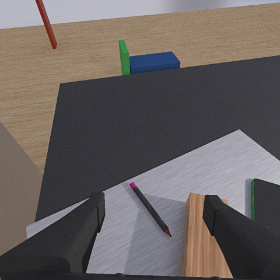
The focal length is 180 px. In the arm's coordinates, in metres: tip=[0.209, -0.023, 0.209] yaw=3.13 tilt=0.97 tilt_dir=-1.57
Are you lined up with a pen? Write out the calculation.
Pen: at (150, 209)
Spot straight below the gripper: (149, 257)
Offset right in the picture ≈ 0.005 m
Offset up in the picture ≈ 0.075 m
Picture right, in the arm's axes = (cos(yaw), sin(yaw)) = (cos(3.13), sin(3.13)) = (-1.000, 0.012)
Picture up, in the arm's axes = (-sin(yaw), cos(yaw)) = (-0.012, -1.000)
Move = offset right · picture right + offset up · picture up = 0.005 · (-1.000, 0.012) + 0.075 · (-0.012, -1.000) = (-0.006, -0.075) m
Target = tip + move = (0.209, -0.023) + (-0.006, -0.075) = (0.203, -0.098) m
Length of the move = √((-0.006)² + (-0.075)²) = 0.075 m
Lined up (within 0.02 m)? 0.075 ≥ 0.02, so no
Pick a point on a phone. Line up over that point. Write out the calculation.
Phone: at (277, 210)
Spot straight below the gripper: (149, 257)
Offset right in the picture ≈ 0.234 m
Offset up in the picture ≈ 0.077 m
Picture right, in the arm's axes = (cos(yaw), sin(yaw)) = (cos(3.13), sin(3.13)) = (-1.000, 0.012)
Picture up, in the arm's axes = (-sin(yaw), cos(yaw)) = (-0.012, -1.000)
Move = offset right · picture right + offset up · picture up = 0.234 · (-1.000, 0.012) + 0.077 · (-0.012, -1.000) = (-0.235, -0.074) m
Target = tip + move = (0.209, -0.023) + (-0.235, -0.074) = (-0.026, -0.097) m
Length of the move = √((-0.235)² + (-0.074)²) = 0.246 m
Lined up to begin with (within 0.02 m)? 0.246 ≥ 0.02, so no
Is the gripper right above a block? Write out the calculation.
Block: at (200, 244)
Spot straight below the gripper: (149, 257)
Offset right in the picture ≈ 0.076 m
Offset up in the picture ≈ 0.013 m
Picture right, in the arm's axes = (cos(yaw), sin(yaw)) = (cos(3.13), sin(3.13)) = (-1.000, 0.012)
Picture up, in the arm's axes = (-sin(yaw), cos(yaw)) = (-0.012, -1.000)
Move = offset right · picture right + offset up · picture up = 0.076 · (-1.000, 0.012) + 0.013 · (-0.012, -1.000) = (-0.076, -0.012) m
Target = tip + move = (0.209, -0.023) + (-0.076, -0.012) = (0.133, -0.035) m
Length of the move = √((-0.076)² + (-0.012)²) = 0.077 m
Lined up (within 0.02 m)? 0.077 ≥ 0.02, so no
